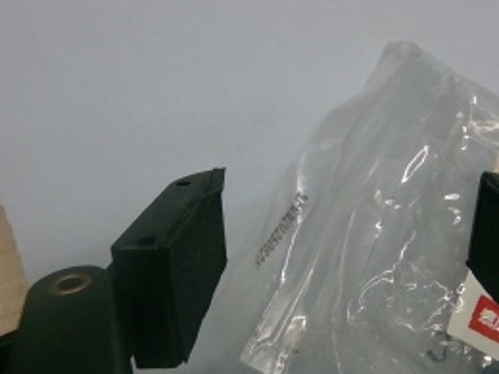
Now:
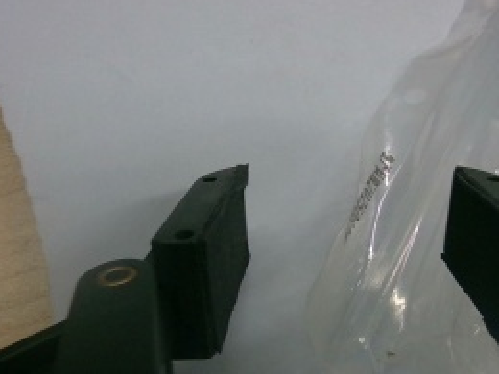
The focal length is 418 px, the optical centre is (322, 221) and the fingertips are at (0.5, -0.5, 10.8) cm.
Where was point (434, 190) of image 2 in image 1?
[335, 222]
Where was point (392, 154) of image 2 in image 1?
[306, 193]
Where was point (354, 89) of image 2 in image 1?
[274, 145]
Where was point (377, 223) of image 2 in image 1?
[290, 250]
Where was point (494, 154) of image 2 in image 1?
[391, 185]
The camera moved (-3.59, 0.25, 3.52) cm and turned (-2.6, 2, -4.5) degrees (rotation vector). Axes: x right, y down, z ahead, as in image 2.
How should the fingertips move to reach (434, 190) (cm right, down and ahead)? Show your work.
Same point in image 1: (335, 222)
Lens distortion: small
Corrected for the turn = (335, 222) rotated by (2.6, -2, 4.5) degrees = (321, 203)
Shift in x = 321 - 434 = -113 px
Pixels from centre = 321 - 322 = -1 px
Depth = (focal length * move right - pixels from centre * move ahead) / shift = (418 * (-3.59) - (-1) * 3.52) / (-113) = (-1500.62 - (-3.52)) / (-113) = -1497.1 / (-113) = 13.2 cm
Right of the camera = (x - centre x) * depth / focal length = (434 - 322) * 13.2 / 418 = 3.5 cm
Down from the camera = (y - centre y) * depth / focal length = (190 - 221) * 13.2 / 418 = -1.0 cm
From the fingertips = (right, down, depth) - fingertips = (3.5, -1.0, 13.2) - (0.5, -0.5, 10.8) = (3.0, -0.5, 2.4) cm
Between the fingers? no
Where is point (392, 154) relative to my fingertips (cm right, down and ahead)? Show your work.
Same point in image 1: (306, 193)
Lens distortion: small
Corrected for the turn = (306, 193) rotated by (2.6, -2, 4.5) degrees = (294, 172)
Shift in x = 294 - 392 = -98 px
Pixels from centre = 294 - 322 = -28 px
Depth = (focal length * move right - pixels from centre * move ahead) / shift = (418 * (-3.59) - (-28) * 3.52) / (-98) = (-1500.62 - (-98.56)) / (-98) = -1402.06 / (-98) = 14.3 cm
Right of the camera = (x - centre x) * depth / focal length = (392 - 322) * 14.3 / 418 = 2.4 cm
Down from the camera = (y - centre y) * depth / focal length = (154 - 221) * 14.3 / 418 = -2.3 cm
From the fingertips = (right, down, depth) - fingertips = (2.4, -2.3, 14.3) - (0.5, -0.5, 10.8) = (1.9, -1.8, 3.5) cm
Between the fingers? no
